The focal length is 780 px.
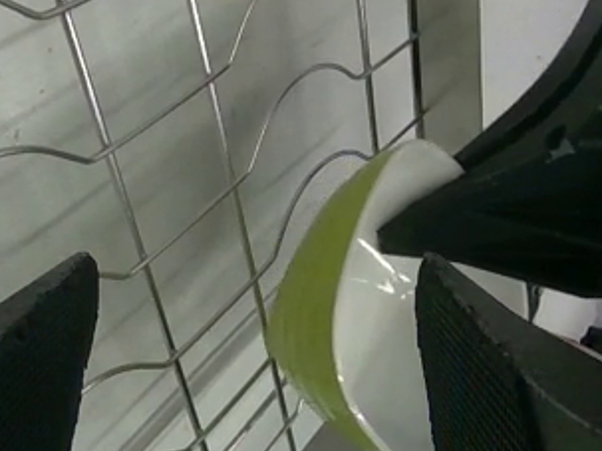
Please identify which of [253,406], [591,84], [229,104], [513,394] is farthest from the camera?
[253,406]

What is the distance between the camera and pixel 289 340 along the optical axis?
25.2cm

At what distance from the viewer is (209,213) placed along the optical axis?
0.313 m

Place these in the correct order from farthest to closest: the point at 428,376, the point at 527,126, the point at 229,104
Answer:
1. the point at 229,104
2. the point at 527,126
3. the point at 428,376

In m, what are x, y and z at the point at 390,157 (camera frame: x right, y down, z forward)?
(0.030, -0.023, 0.259)

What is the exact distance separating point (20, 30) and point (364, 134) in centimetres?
21.3

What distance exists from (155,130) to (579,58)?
0.146 metres

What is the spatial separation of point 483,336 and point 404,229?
0.164 metres

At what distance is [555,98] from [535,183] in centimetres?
3.1

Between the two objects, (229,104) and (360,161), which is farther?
(360,161)

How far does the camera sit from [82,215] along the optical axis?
25.8 centimetres

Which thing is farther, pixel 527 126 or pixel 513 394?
pixel 527 126

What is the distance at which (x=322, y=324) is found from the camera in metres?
0.237

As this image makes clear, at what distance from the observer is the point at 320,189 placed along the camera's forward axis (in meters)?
0.378

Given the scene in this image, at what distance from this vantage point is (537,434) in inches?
3.32

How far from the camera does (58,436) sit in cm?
12.7

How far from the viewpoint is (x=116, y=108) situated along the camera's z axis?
0.258 metres

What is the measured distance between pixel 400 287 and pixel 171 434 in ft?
0.418

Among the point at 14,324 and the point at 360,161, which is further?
the point at 360,161

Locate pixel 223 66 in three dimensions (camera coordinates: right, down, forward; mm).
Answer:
(-29, -60, 291)

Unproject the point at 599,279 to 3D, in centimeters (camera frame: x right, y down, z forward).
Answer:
(10.1, 1.8, 26.4)

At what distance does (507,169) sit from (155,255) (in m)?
0.127

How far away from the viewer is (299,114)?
0.346 meters
